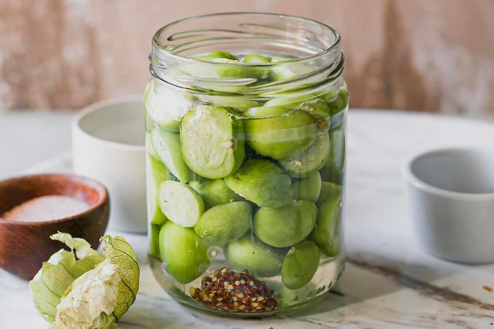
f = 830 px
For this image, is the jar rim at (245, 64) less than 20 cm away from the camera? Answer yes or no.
No.

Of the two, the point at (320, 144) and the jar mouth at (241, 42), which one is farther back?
The jar mouth at (241, 42).

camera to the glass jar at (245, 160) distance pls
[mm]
About 349 mm.

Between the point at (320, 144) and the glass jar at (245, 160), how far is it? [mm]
About 34 mm.

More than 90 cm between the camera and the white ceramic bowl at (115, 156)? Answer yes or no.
No.

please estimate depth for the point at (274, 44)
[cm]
About 41.5 cm.

